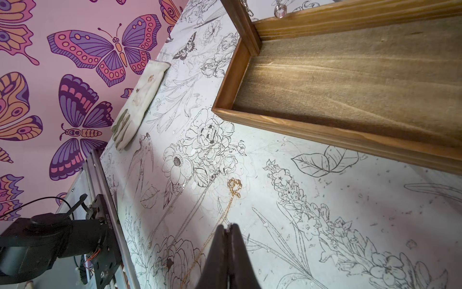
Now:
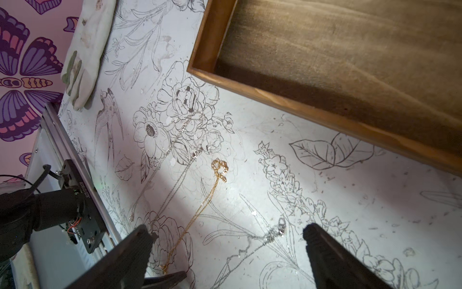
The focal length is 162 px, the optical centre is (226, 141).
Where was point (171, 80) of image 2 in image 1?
[198, 122]
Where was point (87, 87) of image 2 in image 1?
[130, 132]
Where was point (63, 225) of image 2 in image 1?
[79, 260]
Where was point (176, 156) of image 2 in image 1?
[196, 180]
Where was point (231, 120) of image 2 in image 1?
[243, 146]
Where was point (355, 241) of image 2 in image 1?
[360, 240]
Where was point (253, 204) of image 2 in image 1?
[264, 216]
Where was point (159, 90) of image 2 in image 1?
[187, 130]
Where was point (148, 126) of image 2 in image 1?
[175, 158]
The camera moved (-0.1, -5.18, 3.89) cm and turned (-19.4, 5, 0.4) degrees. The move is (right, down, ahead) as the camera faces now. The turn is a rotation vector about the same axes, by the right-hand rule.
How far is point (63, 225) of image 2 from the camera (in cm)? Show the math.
Same point in image 1: (79, 260)
Lens distortion: small, but non-square pixels can throw off triangulation
Depth by eye ≈ 38.3 cm
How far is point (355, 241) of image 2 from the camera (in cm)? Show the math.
Same point in image 1: (360, 240)
Lens distortion: small, but non-square pixels can throw off triangulation
Depth by eye ≈ 13.8 cm
